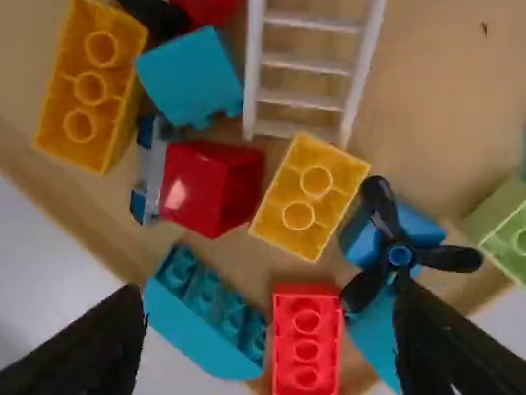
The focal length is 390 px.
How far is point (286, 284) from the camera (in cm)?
18.6
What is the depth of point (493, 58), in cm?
15.9
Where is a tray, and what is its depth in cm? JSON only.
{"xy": [473, 59], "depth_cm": 16.0}
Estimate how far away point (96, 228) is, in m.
0.19
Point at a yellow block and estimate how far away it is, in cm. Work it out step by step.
Location: (319, 177)
Endpoints: (284, 248), (335, 147)
Size in pixels = sqrt((335 - 284)^2 + (248 - 147)^2) = 113 px
True size ≈ 4.7 cm
Depth = focal length * true size / size in pixels = 390 * 4.7 / 113 = 16.2 cm
